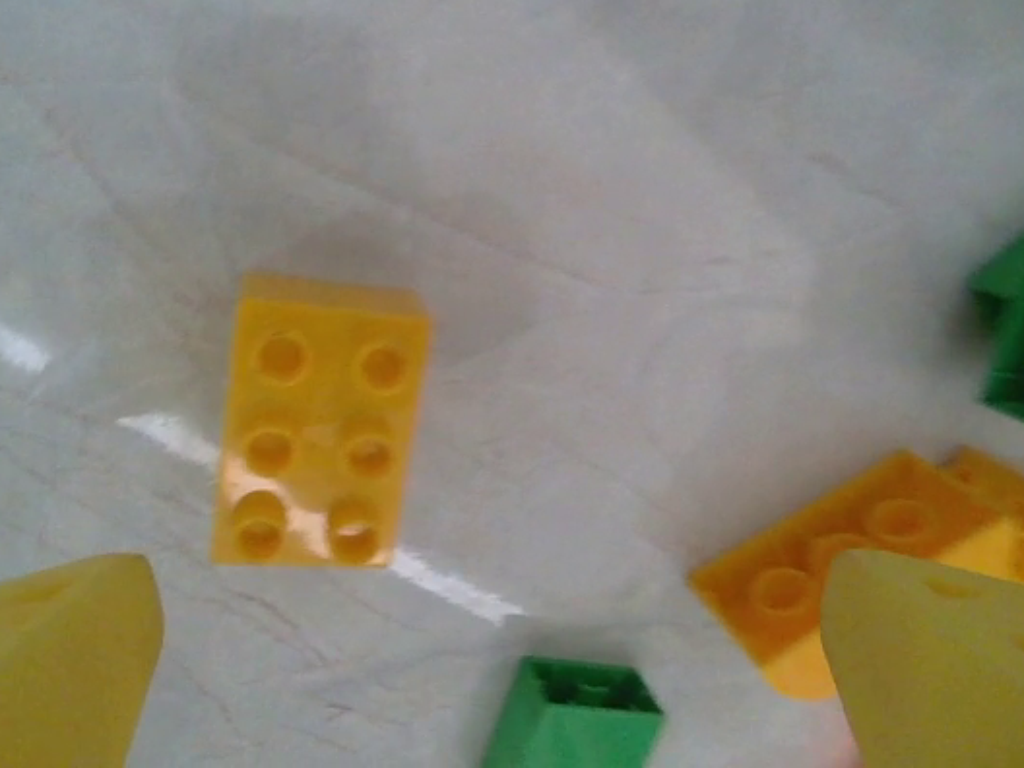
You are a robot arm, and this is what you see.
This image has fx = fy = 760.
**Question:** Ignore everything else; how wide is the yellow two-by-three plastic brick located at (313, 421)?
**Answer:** 31 millimetres

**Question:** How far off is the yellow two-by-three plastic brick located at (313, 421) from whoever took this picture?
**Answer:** 126 millimetres

